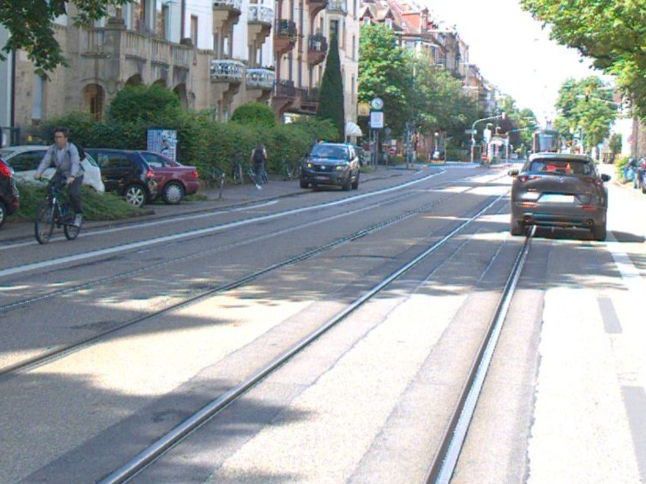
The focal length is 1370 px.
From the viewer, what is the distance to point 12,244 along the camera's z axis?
2190 cm

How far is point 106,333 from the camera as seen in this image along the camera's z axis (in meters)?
11.2

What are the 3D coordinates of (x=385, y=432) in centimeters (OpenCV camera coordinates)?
(33, 97, 746)

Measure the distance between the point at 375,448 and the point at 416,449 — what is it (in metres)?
0.22

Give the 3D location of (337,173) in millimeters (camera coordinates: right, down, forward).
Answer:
(521, -2393, 50727)

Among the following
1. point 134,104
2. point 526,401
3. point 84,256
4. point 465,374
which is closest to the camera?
point 526,401

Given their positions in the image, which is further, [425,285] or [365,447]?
[425,285]

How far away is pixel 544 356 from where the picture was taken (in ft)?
33.9

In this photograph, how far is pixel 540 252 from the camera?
70.9 feet

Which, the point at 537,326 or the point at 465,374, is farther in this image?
the point at 537,326

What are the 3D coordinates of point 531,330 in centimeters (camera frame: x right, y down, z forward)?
(178, 72, 1187)

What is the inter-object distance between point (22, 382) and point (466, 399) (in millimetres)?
2773

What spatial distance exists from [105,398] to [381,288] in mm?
7290

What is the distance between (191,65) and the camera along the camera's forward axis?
58.5 m

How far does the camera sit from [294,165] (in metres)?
60.2

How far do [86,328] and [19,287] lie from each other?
3.69 metres

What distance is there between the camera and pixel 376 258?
1945 centimetres

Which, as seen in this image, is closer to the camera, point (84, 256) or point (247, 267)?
point (247, 267)

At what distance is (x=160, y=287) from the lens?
14.7m

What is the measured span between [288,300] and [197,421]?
5.87 metres

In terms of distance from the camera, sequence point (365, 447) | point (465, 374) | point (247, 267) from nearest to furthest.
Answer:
point (365, 447) < point (465, 374) < point (247, 267)

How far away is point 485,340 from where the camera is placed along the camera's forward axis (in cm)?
1127

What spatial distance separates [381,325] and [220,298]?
2.26 m
